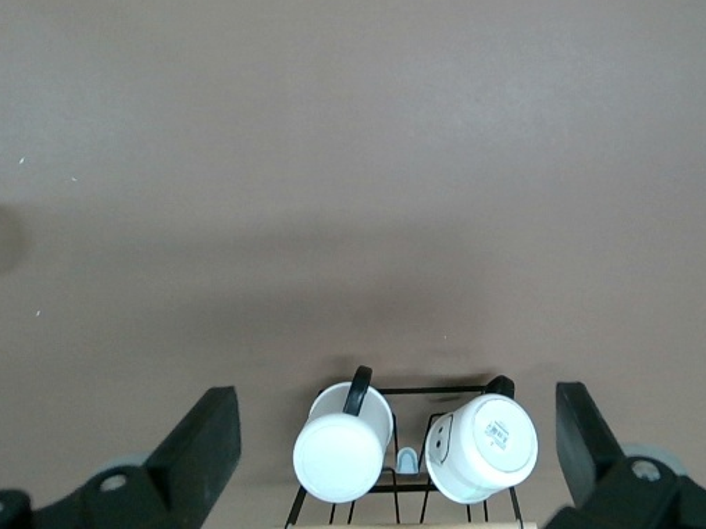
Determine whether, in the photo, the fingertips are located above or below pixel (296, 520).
above

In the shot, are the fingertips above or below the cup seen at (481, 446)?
above

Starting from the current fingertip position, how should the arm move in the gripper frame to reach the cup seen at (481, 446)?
right 6.0 cm, down 22.3 cm and forward 33.5 cm

